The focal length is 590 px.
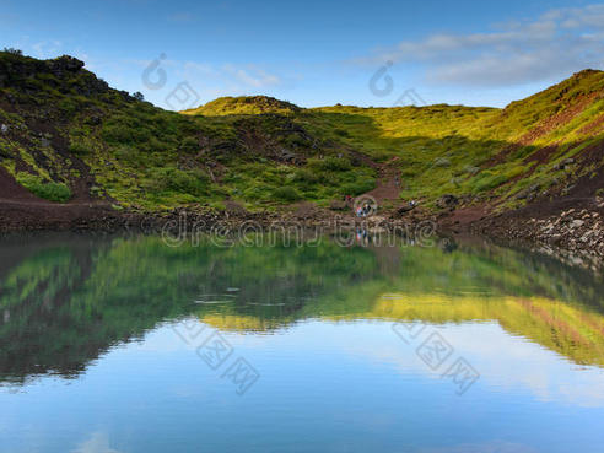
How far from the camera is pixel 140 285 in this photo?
28.8 m

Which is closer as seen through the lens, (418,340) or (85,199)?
(418,340)

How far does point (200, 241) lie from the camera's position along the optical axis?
53.4 m

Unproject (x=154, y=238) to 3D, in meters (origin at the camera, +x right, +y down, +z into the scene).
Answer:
(-13.78, 1.14, 55.04)

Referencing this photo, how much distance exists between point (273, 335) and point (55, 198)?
56.0 metres

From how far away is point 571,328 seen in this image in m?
19.8

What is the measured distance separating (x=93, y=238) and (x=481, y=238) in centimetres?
3559

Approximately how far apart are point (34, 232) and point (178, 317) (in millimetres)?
41671

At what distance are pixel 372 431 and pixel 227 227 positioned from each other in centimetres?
5967

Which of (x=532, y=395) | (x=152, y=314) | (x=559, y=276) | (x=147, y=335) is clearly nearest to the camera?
(x=532, y=395)

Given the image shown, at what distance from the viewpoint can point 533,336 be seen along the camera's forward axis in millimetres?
18711

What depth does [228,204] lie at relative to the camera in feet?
261

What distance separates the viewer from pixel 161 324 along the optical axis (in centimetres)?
2033

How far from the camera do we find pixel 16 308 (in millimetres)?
22289

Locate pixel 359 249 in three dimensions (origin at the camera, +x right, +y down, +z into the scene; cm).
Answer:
(461, 188, 4756)

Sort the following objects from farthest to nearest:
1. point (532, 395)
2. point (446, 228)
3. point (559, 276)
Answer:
point (446, 228) → point (559, 276) → point (532, 395)

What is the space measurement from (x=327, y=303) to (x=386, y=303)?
2.49 m

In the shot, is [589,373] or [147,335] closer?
[589,373]

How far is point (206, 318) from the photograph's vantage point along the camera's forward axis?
836 inches

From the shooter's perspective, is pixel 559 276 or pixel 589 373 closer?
pixel 589 373

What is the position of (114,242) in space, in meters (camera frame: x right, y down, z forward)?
(-15.90, 1.35, 50.21)

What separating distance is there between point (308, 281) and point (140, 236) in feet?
102

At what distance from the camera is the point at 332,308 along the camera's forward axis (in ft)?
77.8
